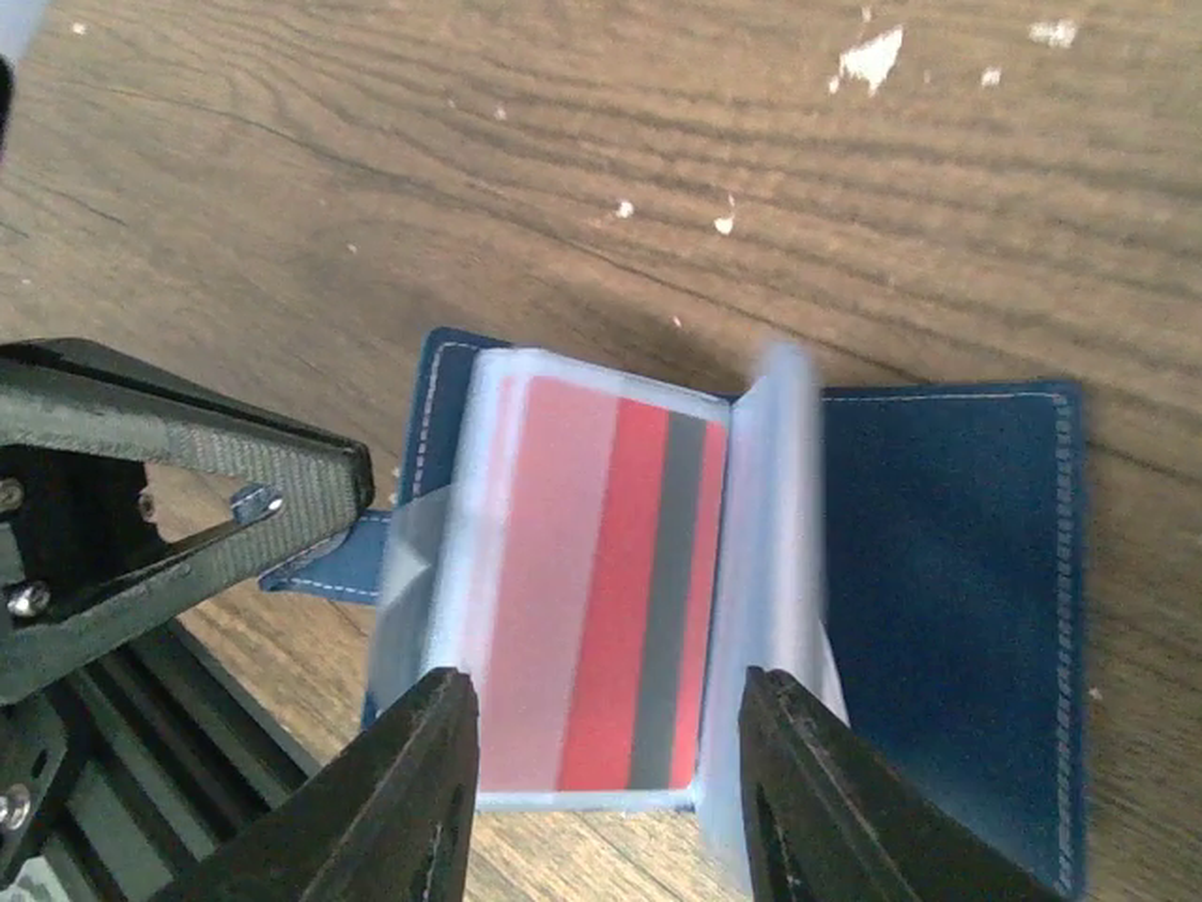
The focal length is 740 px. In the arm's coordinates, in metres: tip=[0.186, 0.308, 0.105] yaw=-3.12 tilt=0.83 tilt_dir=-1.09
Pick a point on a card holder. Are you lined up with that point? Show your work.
Card holder: pixel (949, 566)
Where the gripper would land if it went straight down: (776, 692)
Offset right in the image ≈ 0.042 m
Offset up in the image ≈ 0.026 m
Image right, in the arm's axes = (cos(yaw), sin(yaw)) = (cos(-3.12), sin(-3.12)) = (-1.000, -0.022)
Image up, in the arm's axes = (-sin(yaw), cos(yaw)) = (0.022, -1.000)
Move = offset right × image right + offset up × image up = 0.042 × (-1.000, -0.022) + 0.026 × (0.022, -1.000) = (-0.041, -0.027) m
Goal = tip + move = (0.186, 0.308) + (-0.041, -0.027) = (0.145, 0.281) m
Length of the move = √((-0.041)² + (-0.027)²) = 0.049 m
Lined up (within 0.02 m)? 0.049 ≥ 0.02, so no
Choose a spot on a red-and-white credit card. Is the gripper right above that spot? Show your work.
Red-and-white credit card: pixel (611, 592)
Where the gripper would land if it went straight down: (776, 692)
Offset right in the image ≈ -0.021 m
Offset up in the image ≈ 0.020 m
Image right, in the arm's axes = (cos(yaw), sin(yaw)) = (cos(-3.12), sin(-3.12)) = (-1.000, -0.022)
Image up, in the arm's axes = (-sin(yaw), cos(yaw)) = (0.022, -1.000)
Move = offset right × image right + offset up × image up = -0.021 × (-1.000, -0.022) + 0.020 × (0.022, -1.000) = (0.021, -0.020) m
Goal = tip + move = (0.186, 0.308) + (0.021, -0.020) = (0.207, 0.288) m
Length of the move = √(0.021² + (-0.020)²) = 0.029 m
Lined up (within 0.02 m)? 0.029 ≥ 0.02, so no
